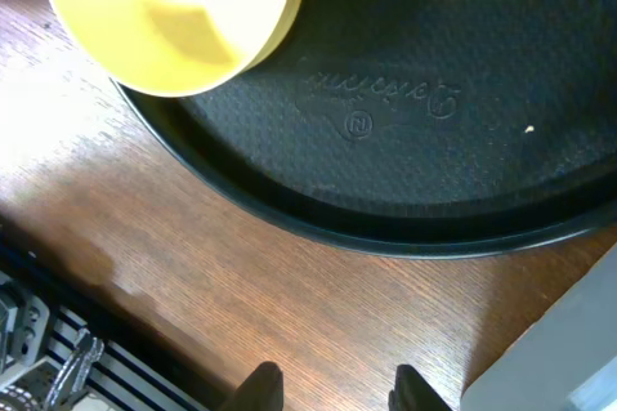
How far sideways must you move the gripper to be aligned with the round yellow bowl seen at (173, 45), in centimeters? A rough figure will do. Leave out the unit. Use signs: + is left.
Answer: 8
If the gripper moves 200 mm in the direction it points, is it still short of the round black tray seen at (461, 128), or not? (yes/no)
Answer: No
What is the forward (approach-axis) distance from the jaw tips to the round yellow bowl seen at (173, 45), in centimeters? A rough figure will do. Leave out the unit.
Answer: 16
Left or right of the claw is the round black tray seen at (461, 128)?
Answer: right
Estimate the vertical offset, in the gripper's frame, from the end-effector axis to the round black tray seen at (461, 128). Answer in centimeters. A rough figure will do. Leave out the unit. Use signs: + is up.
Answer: 3
